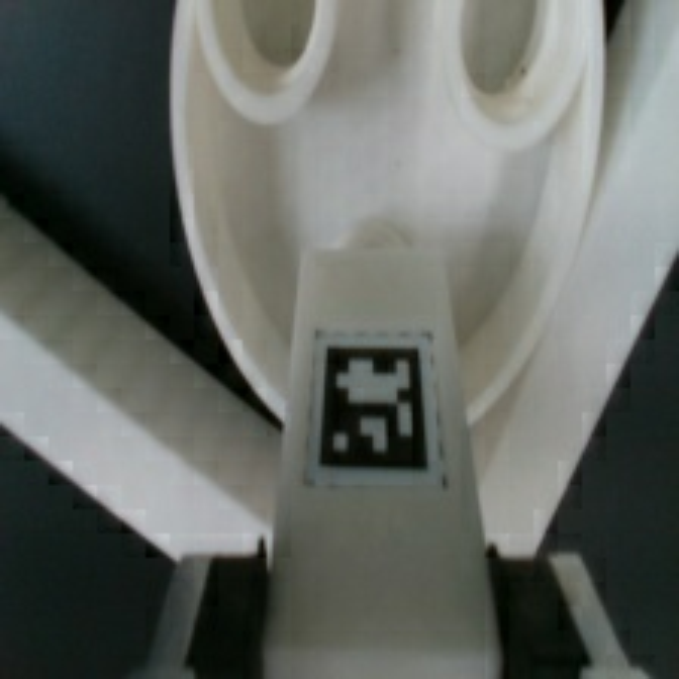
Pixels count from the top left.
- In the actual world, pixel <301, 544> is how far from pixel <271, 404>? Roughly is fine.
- They're about 7 centimetres apart.
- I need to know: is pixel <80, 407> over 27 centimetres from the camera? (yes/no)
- No.
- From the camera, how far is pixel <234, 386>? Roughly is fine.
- The camera is 17 centimetres from pixel <234, 386>.
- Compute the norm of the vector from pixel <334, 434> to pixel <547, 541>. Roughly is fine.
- roughly 12 centimetres
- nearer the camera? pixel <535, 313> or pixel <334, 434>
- The nearer one is pixel <334, 434>.
